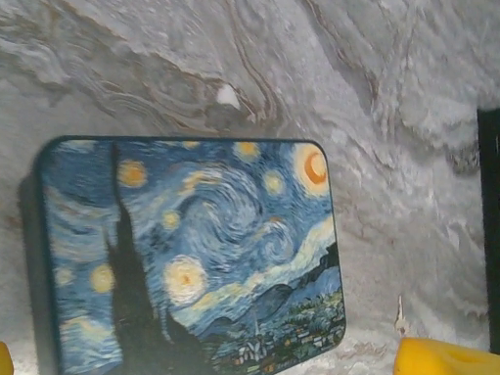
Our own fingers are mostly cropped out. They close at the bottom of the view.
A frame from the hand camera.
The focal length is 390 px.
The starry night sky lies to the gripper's right.
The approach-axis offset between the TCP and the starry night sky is 11.3 cm.
